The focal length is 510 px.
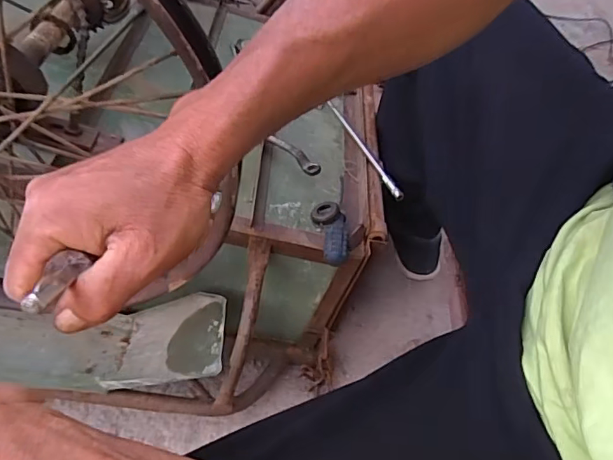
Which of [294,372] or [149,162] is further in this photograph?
[294,372]

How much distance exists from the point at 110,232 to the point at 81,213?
1.6 cm

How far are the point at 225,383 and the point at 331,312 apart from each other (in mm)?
186

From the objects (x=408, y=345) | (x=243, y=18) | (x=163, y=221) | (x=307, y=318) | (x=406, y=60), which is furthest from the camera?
(x=243, y=18)

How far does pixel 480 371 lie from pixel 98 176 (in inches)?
12.34

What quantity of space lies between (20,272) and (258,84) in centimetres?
15.1

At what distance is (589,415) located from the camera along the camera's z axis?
258mm

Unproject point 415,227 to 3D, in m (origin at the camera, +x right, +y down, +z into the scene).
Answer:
(0.182, -0.005, 0.831)

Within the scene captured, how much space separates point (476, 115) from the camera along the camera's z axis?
576 millimetres

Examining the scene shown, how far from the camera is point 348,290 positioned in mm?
741

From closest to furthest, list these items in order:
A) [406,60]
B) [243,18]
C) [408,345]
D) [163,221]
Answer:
[163,221]
[406,60]
[408,345]
[243,18]

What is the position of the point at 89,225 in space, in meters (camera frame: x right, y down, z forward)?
(-0.104, -0.002, 0.249)

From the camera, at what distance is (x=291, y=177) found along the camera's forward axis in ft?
2.46

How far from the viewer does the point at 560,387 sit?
0.31 metres

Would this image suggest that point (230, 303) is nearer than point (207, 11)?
Yes

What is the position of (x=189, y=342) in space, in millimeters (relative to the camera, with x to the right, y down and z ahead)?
(-159, 153, 700)

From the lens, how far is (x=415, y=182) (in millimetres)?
811

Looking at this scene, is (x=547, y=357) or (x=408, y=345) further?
(x=408, y=345)

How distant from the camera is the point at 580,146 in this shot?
0.54 m

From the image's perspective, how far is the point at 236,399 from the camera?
0.77 meters

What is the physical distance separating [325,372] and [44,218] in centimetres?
63.7

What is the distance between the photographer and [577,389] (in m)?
0.27

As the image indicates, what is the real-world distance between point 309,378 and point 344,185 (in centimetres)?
31.7
